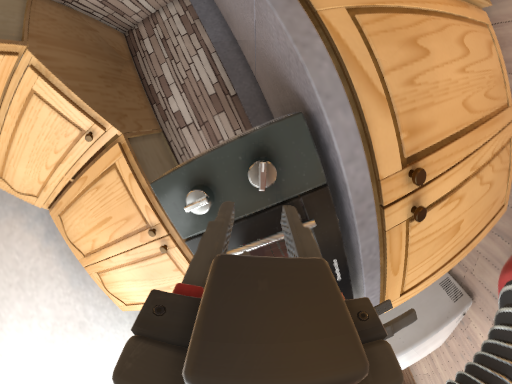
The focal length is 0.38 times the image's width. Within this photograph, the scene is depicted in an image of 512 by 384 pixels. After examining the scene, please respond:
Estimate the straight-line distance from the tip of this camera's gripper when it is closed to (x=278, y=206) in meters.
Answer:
0.122

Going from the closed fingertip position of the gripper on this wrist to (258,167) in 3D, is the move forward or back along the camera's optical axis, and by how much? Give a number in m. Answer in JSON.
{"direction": "forward", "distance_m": 0.075}

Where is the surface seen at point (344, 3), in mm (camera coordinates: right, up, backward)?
(129, 275, -164)

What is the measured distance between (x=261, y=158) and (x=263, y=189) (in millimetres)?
41

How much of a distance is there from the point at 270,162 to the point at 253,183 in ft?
0.115

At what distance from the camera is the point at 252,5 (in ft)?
0.677

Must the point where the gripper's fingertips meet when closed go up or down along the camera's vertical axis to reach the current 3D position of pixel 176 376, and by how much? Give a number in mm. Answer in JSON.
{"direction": "down", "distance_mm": 27}

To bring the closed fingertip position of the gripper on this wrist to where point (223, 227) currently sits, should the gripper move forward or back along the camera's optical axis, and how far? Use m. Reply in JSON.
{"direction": "back", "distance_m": 0.045}

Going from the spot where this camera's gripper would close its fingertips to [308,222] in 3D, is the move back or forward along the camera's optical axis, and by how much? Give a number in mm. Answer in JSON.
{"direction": "forward", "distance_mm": 81}

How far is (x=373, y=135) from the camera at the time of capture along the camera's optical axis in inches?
9.25

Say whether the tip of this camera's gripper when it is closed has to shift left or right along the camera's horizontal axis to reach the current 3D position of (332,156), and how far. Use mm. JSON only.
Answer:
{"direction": "right", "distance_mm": 101}

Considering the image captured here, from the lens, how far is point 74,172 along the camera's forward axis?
54.4cm

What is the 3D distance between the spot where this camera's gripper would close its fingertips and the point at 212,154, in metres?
0.131

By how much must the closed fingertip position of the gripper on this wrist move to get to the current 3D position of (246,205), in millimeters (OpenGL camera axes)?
(-16, -2, -117)

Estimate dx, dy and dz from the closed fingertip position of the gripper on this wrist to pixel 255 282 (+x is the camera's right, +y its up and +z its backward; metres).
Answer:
(-0.002, -0.002, 0.128)

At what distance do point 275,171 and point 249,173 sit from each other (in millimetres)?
33

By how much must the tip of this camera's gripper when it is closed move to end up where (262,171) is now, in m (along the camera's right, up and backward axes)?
(0.006, 0.042, -0.065)

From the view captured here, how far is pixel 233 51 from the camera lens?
669 mm

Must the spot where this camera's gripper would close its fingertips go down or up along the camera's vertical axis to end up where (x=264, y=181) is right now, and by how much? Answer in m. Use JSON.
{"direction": "up", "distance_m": 0.031}

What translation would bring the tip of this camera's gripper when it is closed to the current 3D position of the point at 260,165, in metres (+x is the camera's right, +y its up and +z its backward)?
(0.003, 0.050, -0.064)
